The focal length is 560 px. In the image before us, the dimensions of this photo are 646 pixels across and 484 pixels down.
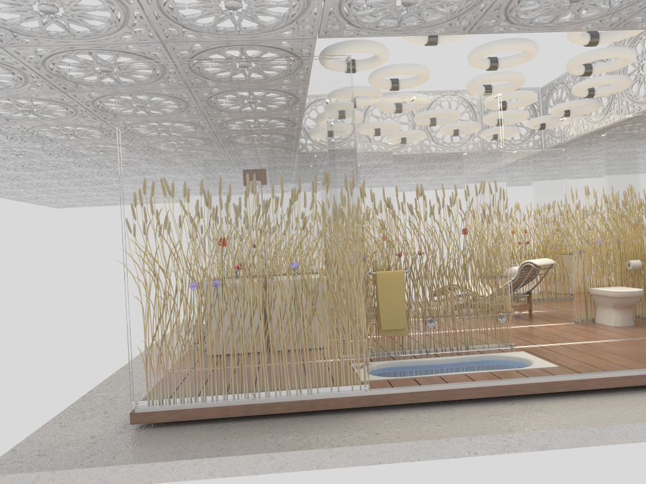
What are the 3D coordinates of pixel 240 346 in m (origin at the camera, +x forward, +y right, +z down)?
(4.24, -0.62, 0.79)

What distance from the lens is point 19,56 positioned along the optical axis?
448 centimetres

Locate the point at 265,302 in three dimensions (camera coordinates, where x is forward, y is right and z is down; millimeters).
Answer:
(4258, -435, 459)

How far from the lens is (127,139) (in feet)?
13.8

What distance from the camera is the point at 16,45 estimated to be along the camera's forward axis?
426 centimetres

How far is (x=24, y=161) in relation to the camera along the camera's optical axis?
906 centimetres

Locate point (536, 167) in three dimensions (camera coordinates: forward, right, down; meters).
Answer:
(9.60, 3.66, -1.28)

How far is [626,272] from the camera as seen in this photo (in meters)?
7.08

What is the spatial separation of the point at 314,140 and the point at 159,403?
90.6 inches

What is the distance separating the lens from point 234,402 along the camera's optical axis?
4.25 metres

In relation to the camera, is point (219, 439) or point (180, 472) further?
point (219, 439)

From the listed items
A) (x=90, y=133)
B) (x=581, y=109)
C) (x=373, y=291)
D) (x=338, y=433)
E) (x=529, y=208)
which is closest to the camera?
(x=338, y=433)

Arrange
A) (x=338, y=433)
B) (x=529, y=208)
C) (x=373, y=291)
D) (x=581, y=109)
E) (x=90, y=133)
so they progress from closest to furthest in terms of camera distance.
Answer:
(x=338, y=433) → (x=373, y=291) → (x=90, y=133) → (x=581, y=109) → (x=529, y=208)

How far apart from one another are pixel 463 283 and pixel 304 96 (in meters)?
2.58

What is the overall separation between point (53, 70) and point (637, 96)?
7614mm

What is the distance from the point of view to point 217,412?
424 cm

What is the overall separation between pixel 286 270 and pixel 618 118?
524cm

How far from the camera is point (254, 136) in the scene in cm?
427

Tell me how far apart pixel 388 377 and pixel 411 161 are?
2.20 m

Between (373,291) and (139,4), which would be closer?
(139,4)

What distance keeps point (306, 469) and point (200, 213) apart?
6.47ft

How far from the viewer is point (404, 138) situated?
562 centimetres
